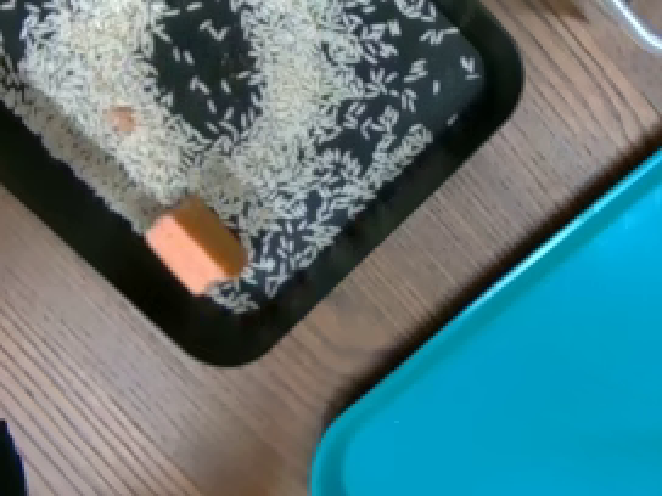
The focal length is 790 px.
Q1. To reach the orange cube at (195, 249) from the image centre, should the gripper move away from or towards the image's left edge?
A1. Towards.

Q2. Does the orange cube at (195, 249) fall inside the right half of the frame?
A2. No.

